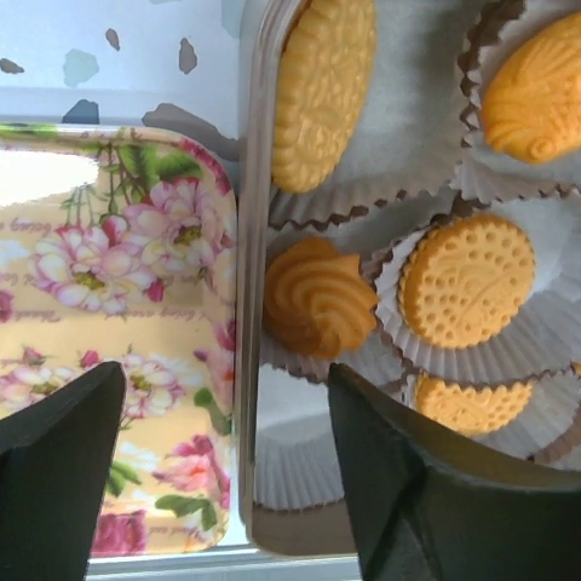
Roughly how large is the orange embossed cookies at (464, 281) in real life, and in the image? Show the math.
Physical span ~ 4.6 cm
Edge pixels: (430, 340), (502, 219)
Span in the image = sqrt((502 - 430)**2 + (340 - 219)**2) = 141 px
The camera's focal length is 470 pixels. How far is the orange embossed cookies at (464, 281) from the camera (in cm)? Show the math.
Depth = focal length * physical span / span in the image = 470 * 4.6 / 141 = 15.3 cm
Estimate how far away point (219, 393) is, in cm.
19.1
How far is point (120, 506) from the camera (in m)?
0.24
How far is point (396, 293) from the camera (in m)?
0.16
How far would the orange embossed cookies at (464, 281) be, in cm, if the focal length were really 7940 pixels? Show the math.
Depth = focal length * physical span / span in the image = 7940 * 4.6 / 141 = 259.0 cm
